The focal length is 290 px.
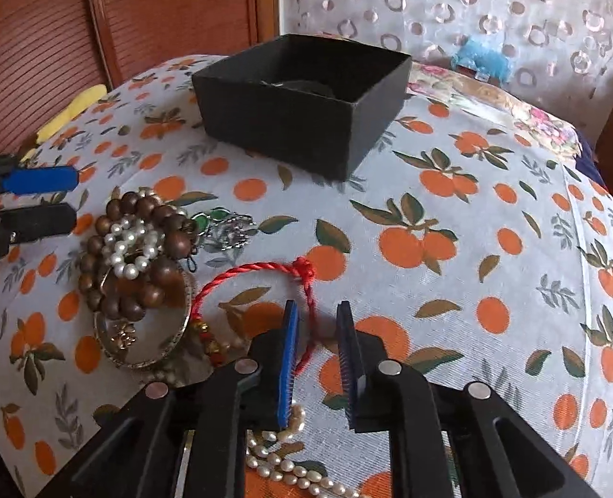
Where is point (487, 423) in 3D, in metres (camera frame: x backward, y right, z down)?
(-0.051, 0.044, 0.043)

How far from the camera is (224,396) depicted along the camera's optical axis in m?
0.07

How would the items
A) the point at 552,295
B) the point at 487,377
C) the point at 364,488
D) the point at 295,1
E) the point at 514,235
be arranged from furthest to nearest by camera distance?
the point at 295,1
the point at 514,235
the point at 552,295
the point at 487,377
the point at 364,488

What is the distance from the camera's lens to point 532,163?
7.87 inches

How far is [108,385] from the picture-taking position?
0.11m

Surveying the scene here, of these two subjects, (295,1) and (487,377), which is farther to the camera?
(295,1)

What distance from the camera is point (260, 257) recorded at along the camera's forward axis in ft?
0.49

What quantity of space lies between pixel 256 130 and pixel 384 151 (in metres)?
0.09

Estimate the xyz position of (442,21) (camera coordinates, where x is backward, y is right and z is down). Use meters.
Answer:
(-1.258, 0.837, -1.430)

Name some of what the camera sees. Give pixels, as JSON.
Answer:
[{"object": "green pendant", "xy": [200, 222]}, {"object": "red cord bracelet", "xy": [253, 273]}, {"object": "pearl strand", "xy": [315, 489]}, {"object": "metal bangle", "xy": [144, 336]}]

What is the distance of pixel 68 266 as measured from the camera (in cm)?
14.7

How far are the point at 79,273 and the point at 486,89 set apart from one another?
136.5 centimetres

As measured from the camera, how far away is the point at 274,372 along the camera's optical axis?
3.12 inches

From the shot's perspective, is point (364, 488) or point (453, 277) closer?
point (364, 488)

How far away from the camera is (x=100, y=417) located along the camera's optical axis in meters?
0.10

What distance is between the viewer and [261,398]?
70mm

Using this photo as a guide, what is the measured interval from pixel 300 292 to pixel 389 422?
8.1 centimetres
